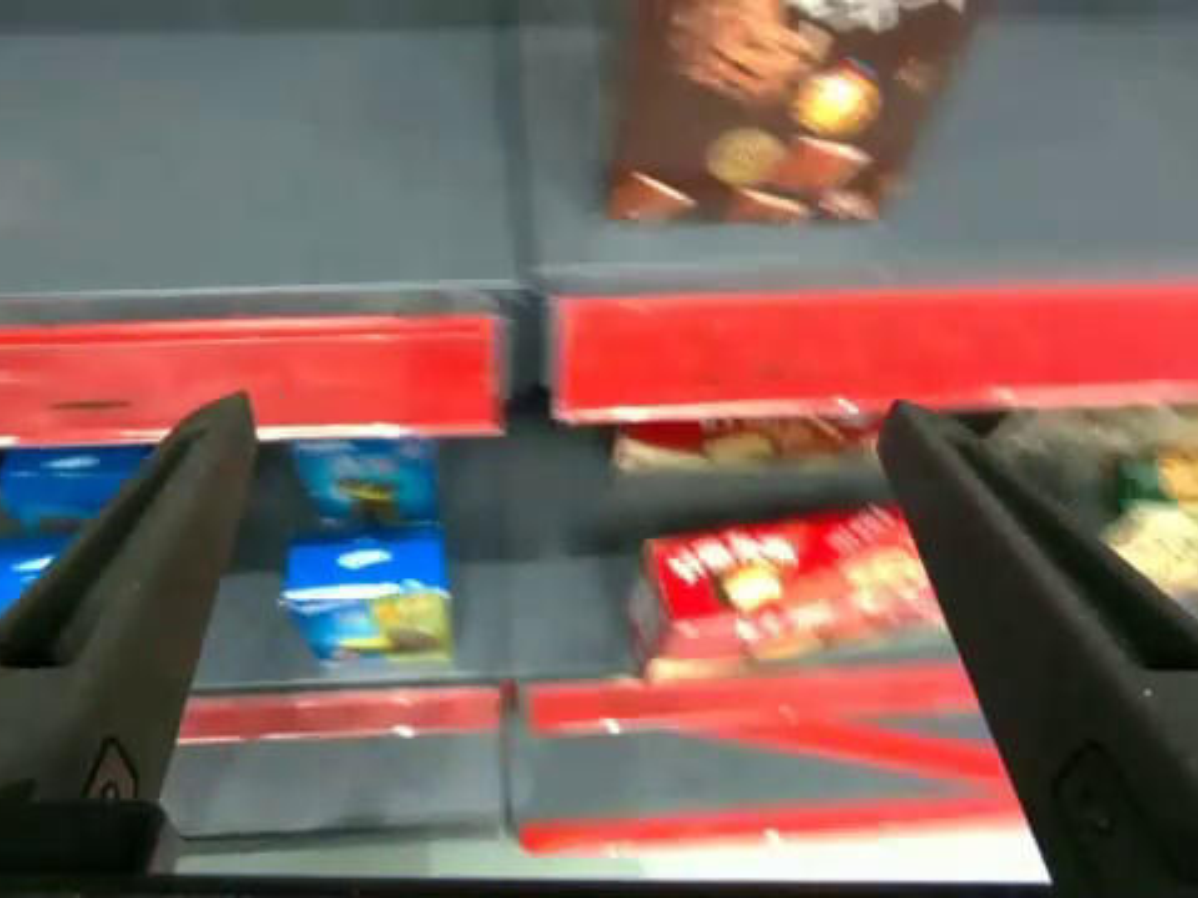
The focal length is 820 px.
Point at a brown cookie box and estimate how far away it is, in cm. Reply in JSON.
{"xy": [782, 88], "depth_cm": 22.3}
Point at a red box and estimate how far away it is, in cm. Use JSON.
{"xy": [759, 594], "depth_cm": 53.2}
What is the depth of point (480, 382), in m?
0.265
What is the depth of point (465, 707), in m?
0.612
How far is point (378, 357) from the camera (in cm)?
26.0
